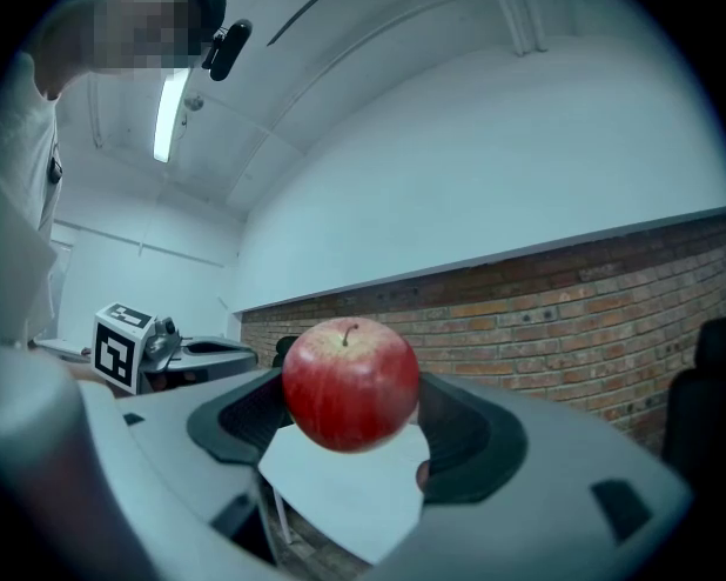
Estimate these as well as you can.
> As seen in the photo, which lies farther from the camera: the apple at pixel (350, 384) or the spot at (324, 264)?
The spot at (324, 264)
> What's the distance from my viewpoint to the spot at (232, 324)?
~2.05m
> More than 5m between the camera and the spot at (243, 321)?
No
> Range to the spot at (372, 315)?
~0.95m
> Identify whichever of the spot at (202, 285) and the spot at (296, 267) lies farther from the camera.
The spot at (202, 285)
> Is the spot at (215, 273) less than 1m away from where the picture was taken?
No
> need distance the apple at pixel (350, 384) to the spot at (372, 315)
~0.89m
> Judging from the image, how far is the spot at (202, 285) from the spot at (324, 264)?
~2.01m
